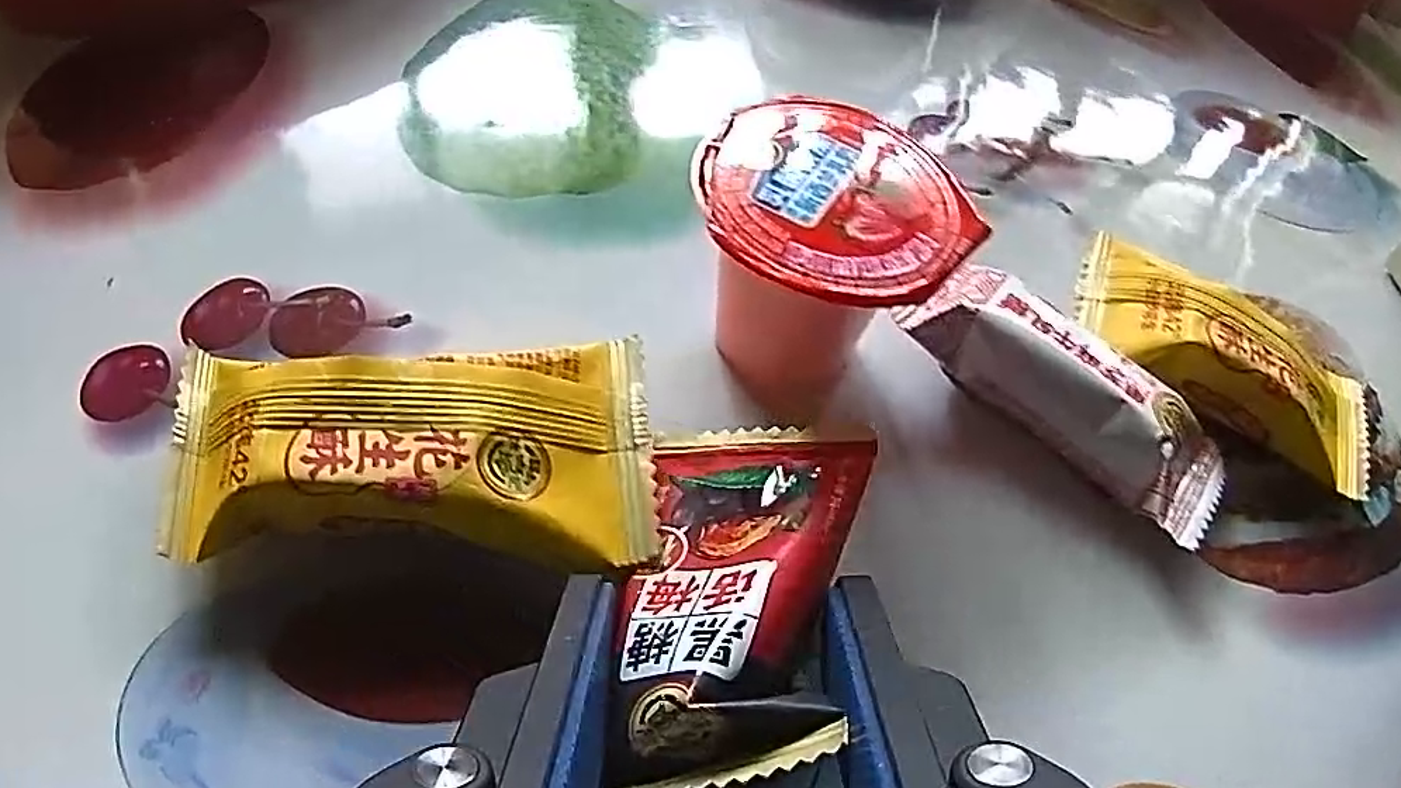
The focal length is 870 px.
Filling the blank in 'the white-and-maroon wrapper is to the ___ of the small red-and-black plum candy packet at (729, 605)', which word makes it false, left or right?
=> left
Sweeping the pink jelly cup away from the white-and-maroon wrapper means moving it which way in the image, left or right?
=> left
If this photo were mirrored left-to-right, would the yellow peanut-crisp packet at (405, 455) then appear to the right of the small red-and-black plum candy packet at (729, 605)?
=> yes
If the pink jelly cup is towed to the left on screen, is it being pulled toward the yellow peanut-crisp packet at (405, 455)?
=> yes
